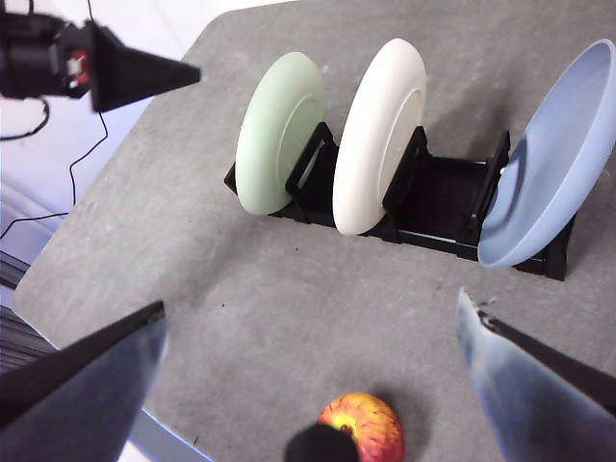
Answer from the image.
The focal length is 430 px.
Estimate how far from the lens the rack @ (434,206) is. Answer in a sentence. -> I'd say 49.9 cm.
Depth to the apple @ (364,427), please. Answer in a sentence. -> It's about 35.0 cm away.
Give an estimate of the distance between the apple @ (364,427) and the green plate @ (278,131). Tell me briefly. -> Best guess: 29.8 cm.
